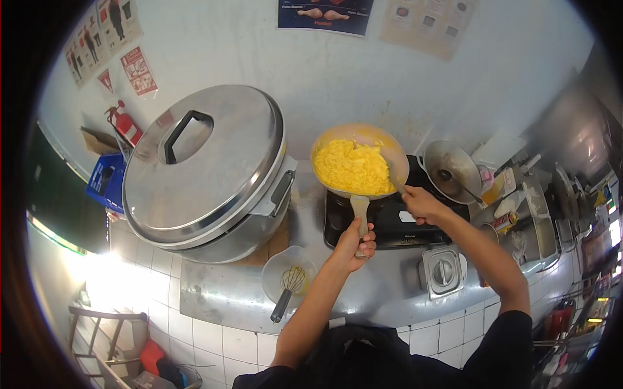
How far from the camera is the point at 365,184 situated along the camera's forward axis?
1.928 feet

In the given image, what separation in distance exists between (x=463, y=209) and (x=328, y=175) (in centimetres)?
56.7

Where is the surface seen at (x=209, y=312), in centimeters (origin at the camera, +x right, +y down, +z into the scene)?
(-44.8, 43.0, 51.9)

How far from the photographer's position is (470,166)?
0.662 m

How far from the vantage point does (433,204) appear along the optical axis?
0.382m

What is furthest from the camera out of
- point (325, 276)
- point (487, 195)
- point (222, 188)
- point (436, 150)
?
point (487, 195)

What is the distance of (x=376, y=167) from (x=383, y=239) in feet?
1.037

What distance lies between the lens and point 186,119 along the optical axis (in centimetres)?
31.7

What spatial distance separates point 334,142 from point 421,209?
1.299 feet

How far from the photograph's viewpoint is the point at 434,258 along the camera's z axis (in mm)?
601

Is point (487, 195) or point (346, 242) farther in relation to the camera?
point (487, 195)

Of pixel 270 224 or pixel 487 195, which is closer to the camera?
pixel 270 224

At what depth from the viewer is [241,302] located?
56.0cm

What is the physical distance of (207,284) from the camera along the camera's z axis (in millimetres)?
566

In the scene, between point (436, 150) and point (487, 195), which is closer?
point (436, 150)

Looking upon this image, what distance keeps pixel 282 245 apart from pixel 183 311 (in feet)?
1.678

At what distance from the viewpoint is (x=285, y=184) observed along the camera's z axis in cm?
41.7

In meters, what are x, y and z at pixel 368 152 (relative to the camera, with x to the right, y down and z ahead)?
(0.111, -0.132, 0.626)

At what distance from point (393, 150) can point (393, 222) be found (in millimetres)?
303

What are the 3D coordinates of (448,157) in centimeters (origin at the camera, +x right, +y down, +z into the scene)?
(48.2, -15.1, 72.7)

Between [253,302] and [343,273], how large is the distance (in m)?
0.411

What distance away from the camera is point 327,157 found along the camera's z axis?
62.7 cm

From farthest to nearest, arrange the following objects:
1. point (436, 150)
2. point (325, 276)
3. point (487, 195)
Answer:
point (487, 195), point (436, 150), point (325, 276)
